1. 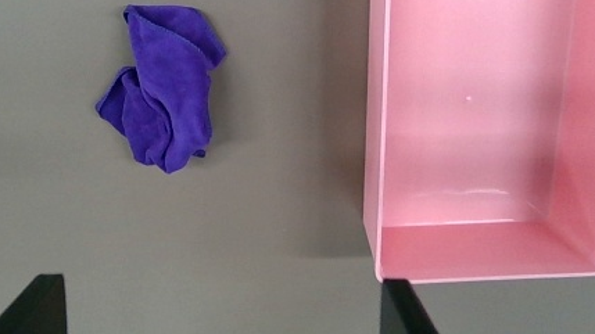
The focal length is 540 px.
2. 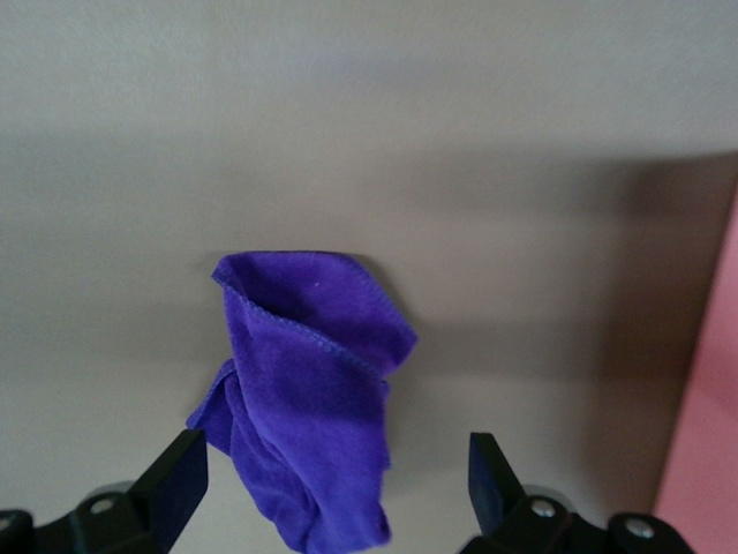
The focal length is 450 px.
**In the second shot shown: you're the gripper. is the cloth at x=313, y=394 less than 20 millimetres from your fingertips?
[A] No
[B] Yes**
A

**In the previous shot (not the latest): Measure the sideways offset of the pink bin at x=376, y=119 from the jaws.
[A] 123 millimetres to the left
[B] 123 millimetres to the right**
B

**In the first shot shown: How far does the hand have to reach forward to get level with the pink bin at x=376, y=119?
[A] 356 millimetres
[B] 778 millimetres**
A

